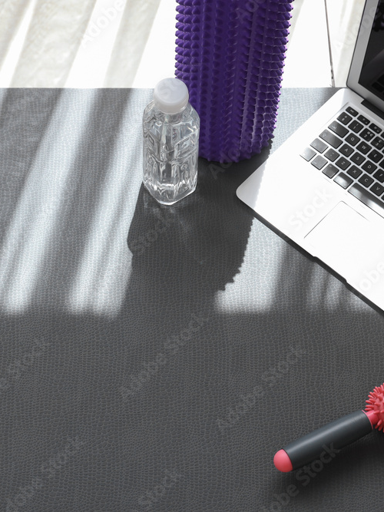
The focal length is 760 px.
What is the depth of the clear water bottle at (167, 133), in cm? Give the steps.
Edge pixels: (170, 78), (170, 204)
Real span ≈ 18.4 cm
Span in pixels = 204 − 78 = 126 px
Depth = focal length × real span ÷ span in pixels = 760 × 18.4 ÷ 126 = 111.0 cm
